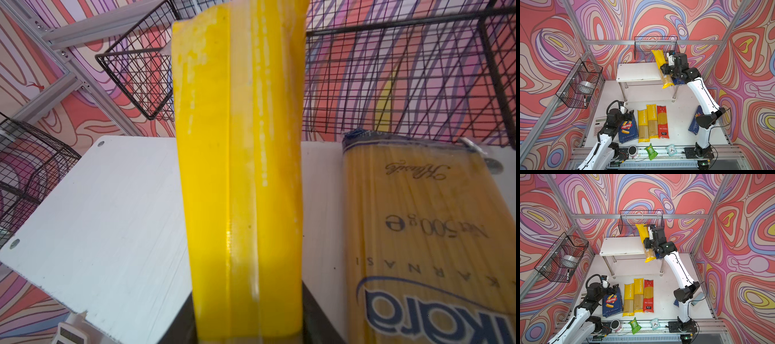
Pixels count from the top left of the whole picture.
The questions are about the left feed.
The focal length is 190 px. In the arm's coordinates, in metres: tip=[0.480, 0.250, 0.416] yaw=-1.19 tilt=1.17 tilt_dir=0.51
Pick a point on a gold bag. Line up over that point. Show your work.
Gold bag: at (428, 223)
Going straight down, the gripper lands at: (243, 281)
Gap right in the picture ≈ 0.102 m
Gap up in the picture ≈ 0.027 m
Picture right, in the arm's axes = (cos(yaw), sin(yaw)) = (cos(-1.19), sin(-1.19)) = (0.372, -0.928)
Picture up, in the arm's axes = (-sin(yaw), cos(yaw)) = (0.928, 0.372)
Move = gap right × picture right + gap up × picture up = 0.102 × (0.372, -0.928) + 0.027 × (0.928, 0.372) = (0.063, -0.085) m
Target = tip + move = (0.480, 0.250) + (0.063, -0.085) = (0.543, 0.165) m
Length of the move = √(0.063² + (-0.085)²) = 0.106 m
Lined up already (within 0.02 m)? 0.106 ≥ 0.02, so no
